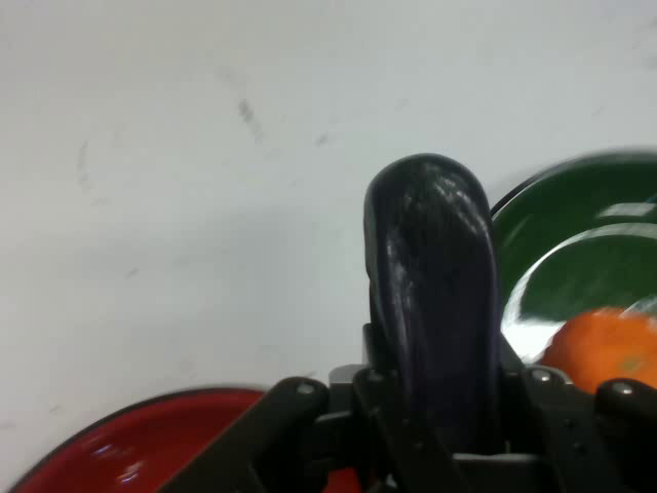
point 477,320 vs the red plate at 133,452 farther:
the red plate at 133,452
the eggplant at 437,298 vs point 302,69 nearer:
the eggplant at 437,298
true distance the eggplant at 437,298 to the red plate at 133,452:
0.215 m
